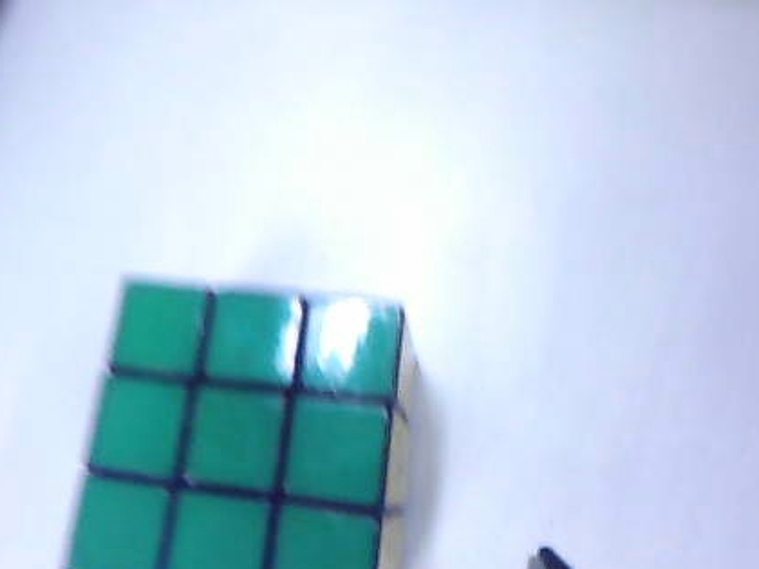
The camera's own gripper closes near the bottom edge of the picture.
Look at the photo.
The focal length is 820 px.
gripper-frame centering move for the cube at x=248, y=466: right 0.1 centimeters, down 3.1 centimeters
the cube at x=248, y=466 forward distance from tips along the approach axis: 4.4 centimeters
